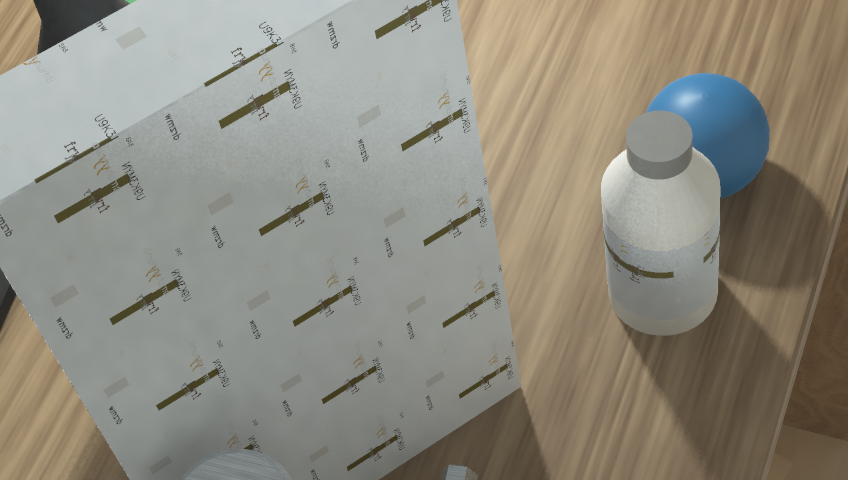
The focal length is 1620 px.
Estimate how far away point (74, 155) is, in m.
0.535
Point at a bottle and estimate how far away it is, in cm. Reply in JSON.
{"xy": [661, 227], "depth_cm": 74.9}
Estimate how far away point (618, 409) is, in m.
0.801
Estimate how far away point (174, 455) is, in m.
0.681
